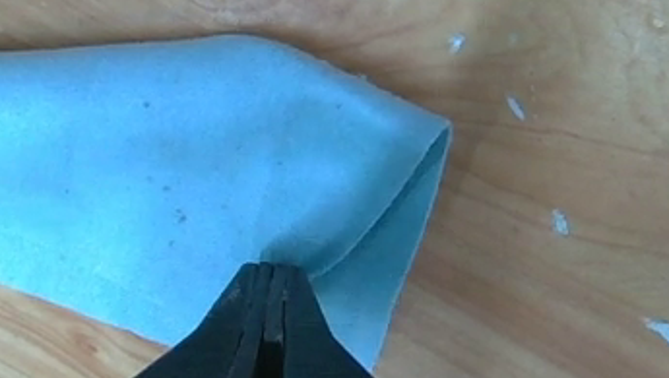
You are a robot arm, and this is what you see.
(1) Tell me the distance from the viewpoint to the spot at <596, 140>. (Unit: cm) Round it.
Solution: Approximately 13 cm
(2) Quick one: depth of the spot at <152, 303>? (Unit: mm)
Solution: Approximately 161 mm
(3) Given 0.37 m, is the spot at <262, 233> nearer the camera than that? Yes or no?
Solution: Yes
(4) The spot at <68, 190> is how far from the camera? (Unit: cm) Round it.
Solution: Approximately 15 cm
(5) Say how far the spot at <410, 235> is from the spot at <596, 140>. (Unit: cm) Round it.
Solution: Approximately 3 cm
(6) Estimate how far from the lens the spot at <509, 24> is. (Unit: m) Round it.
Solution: Approximately 0.13 m
